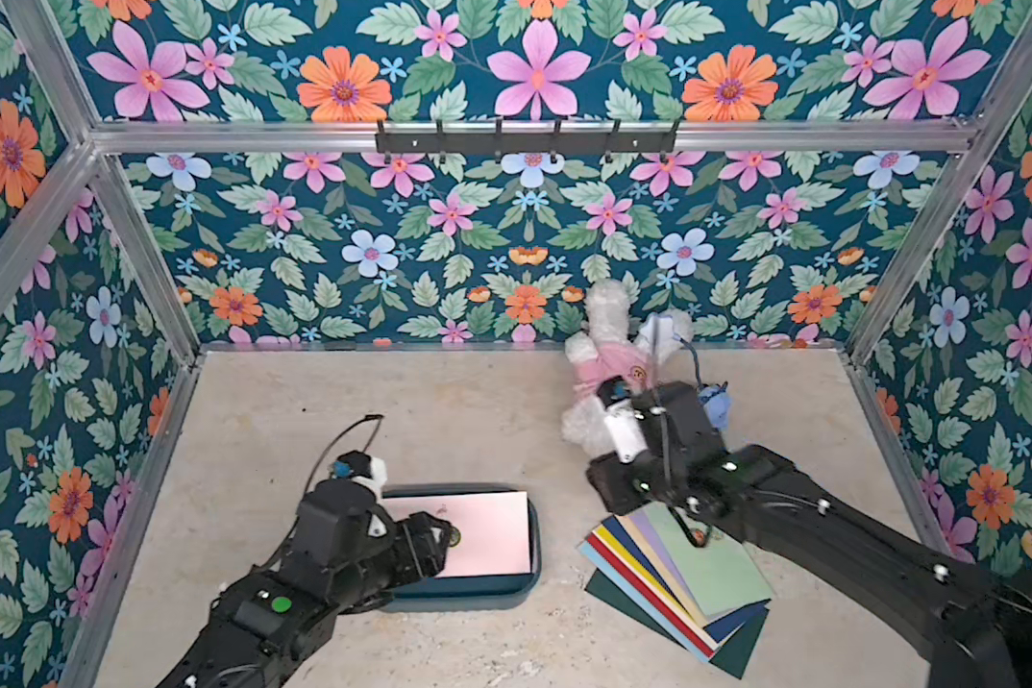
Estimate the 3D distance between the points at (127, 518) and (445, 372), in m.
0.544
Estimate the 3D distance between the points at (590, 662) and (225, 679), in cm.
50.4
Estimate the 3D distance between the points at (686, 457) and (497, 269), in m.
0.576
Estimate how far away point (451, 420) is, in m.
1.119
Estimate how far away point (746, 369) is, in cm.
120.9
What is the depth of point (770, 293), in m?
1.178
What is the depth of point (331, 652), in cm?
89.7
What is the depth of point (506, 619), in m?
0.923
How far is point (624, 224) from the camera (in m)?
1.079
